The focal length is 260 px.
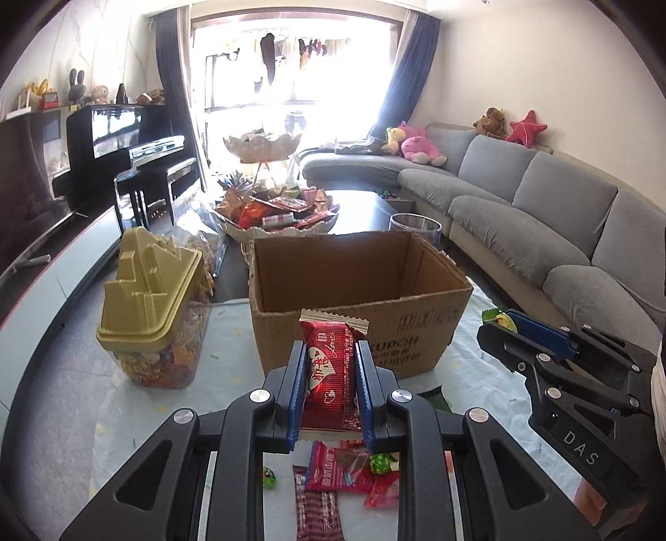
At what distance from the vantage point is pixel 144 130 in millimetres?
1539

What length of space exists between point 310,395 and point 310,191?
1.904ft

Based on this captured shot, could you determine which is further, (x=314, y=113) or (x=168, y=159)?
(x=314, y=113)

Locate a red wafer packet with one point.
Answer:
(331, 375)

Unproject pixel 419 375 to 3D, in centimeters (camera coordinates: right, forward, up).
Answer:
(12.7, 33.0, -13.0)

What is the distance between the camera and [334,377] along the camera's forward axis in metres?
0.101

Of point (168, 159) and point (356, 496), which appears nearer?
point (356, 496)

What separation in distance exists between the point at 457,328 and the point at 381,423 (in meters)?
0.401

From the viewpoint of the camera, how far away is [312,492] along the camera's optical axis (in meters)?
0.193

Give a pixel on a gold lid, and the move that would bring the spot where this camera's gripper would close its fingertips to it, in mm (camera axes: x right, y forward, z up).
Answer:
(146, 291), offset (-222, 123, 24)

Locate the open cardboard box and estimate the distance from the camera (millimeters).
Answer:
[358, 308], 218 millimeters

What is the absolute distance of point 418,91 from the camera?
2.129 m

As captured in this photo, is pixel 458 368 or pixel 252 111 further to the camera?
pixel 252 111

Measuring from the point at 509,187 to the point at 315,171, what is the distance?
1.424 m

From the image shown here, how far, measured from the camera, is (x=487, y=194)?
141.9cm

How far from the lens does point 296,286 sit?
0.363 metres

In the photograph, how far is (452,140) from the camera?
6.317ft

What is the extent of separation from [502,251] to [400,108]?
2.206 m

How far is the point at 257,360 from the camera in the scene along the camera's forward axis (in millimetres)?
341

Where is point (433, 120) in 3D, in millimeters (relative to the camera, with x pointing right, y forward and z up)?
(1188, 2343, 1872)
